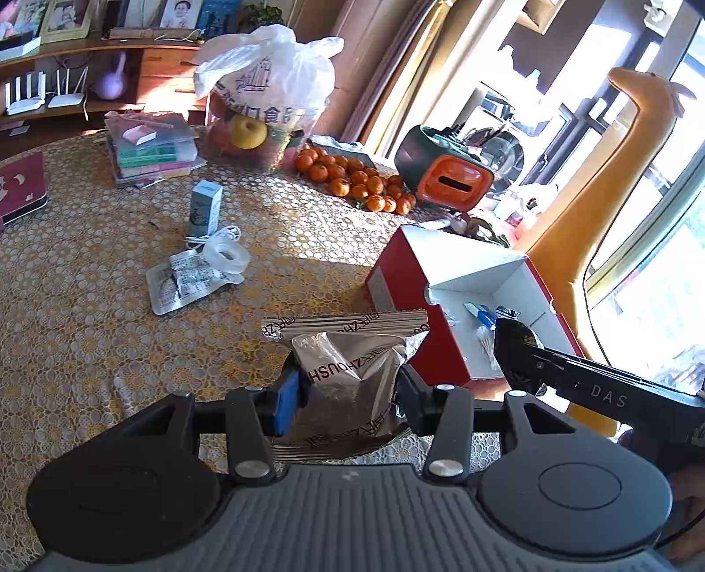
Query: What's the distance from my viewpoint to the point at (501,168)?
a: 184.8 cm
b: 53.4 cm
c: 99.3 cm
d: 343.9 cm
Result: a
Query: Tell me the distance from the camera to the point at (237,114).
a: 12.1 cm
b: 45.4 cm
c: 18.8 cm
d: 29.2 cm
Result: b
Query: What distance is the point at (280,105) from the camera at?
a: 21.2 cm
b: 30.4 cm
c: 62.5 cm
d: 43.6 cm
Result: d
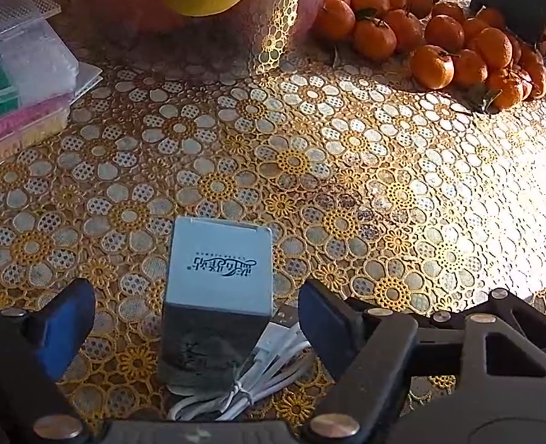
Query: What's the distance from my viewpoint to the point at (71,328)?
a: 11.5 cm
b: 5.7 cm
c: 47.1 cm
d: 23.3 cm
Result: a
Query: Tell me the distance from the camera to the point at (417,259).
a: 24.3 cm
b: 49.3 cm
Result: a
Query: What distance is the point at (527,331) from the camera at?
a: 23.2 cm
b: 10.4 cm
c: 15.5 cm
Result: c
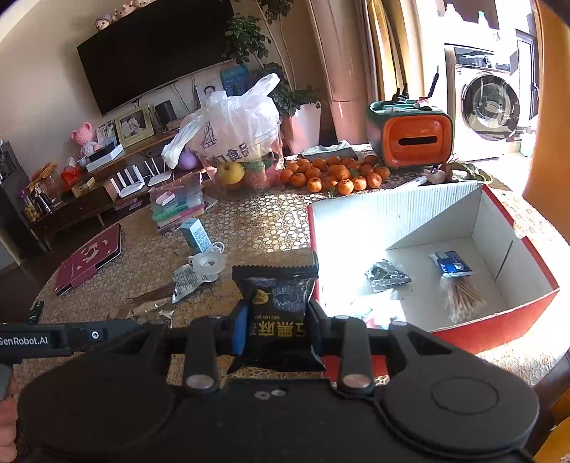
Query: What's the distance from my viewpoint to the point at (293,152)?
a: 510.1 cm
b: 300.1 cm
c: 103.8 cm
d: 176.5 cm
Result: d
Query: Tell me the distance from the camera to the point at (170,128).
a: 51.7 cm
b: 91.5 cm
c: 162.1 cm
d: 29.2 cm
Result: c
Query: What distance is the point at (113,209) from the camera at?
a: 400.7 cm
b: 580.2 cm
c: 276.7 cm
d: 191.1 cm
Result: d
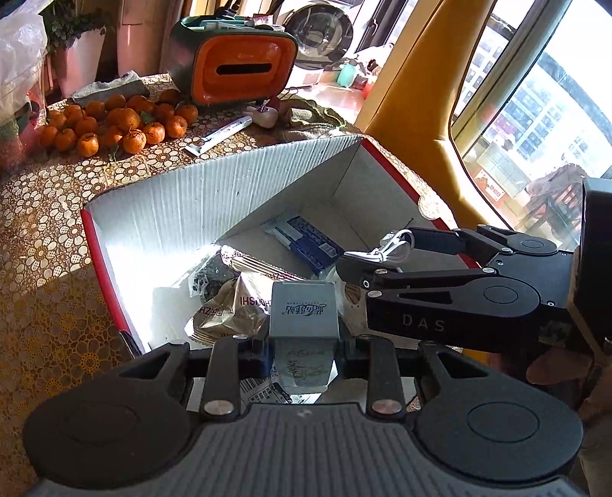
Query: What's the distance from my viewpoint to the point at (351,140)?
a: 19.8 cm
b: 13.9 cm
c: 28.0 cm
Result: c
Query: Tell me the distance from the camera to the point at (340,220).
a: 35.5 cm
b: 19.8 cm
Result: a
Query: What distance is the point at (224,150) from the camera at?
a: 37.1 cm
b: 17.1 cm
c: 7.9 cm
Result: a
